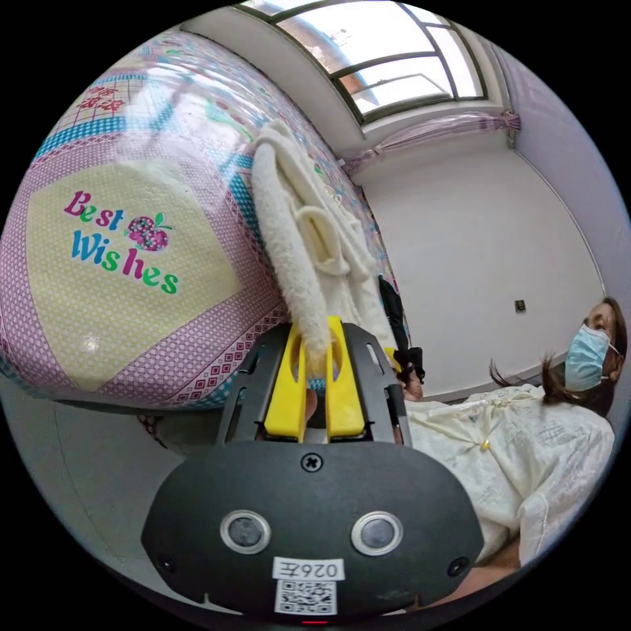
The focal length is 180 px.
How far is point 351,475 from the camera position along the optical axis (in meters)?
0.04

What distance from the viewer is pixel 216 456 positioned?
0.04 meters

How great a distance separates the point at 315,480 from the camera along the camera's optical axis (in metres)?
0.04

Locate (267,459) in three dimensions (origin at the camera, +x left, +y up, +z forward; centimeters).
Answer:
(1.6, -4.2, 4.6)

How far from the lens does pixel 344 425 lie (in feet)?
0.21

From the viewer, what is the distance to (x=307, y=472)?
43mm

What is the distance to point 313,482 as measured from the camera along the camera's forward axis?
4.1cm

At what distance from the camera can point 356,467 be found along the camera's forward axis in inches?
1.75

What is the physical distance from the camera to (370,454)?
0.05m

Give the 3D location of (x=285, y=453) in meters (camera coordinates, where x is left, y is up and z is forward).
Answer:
(0.010, -0.041, 0.048)

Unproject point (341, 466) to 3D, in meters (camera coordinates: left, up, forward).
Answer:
(-0.007, -0.043, 0.045)

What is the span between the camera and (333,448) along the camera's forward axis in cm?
5.0
